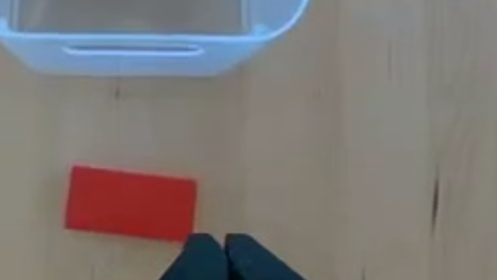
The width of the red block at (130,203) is 3 cm.
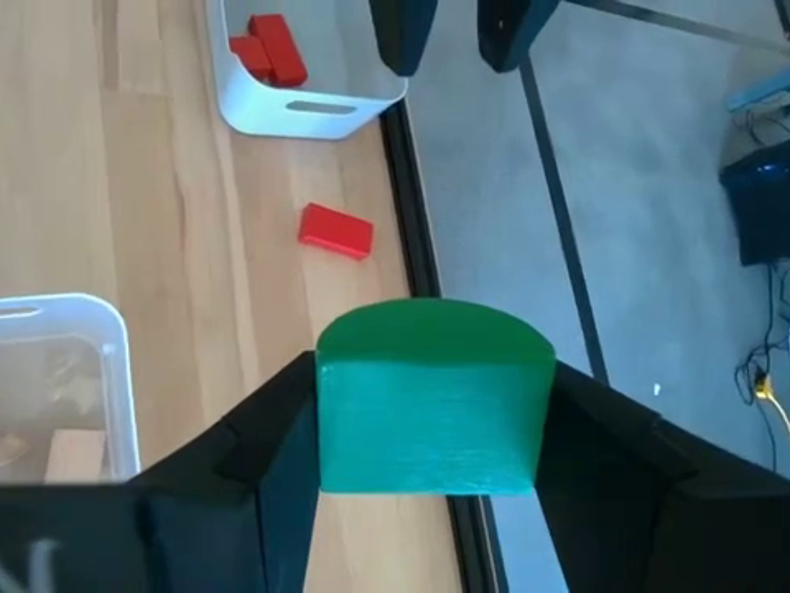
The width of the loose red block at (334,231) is 4 cm.
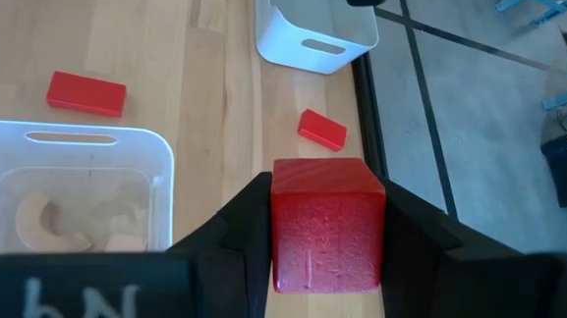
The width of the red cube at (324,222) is 3 cm.
